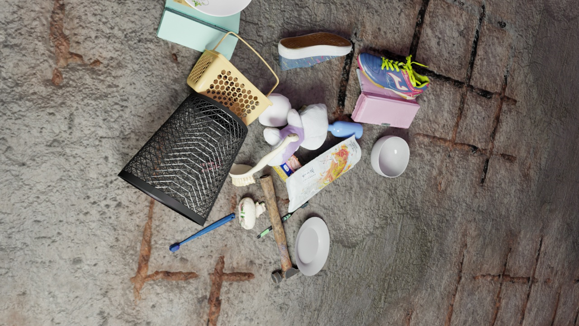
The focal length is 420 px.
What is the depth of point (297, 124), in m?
1.040
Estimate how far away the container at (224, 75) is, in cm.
100.7
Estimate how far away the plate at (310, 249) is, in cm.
123.9
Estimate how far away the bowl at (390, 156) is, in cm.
132.5
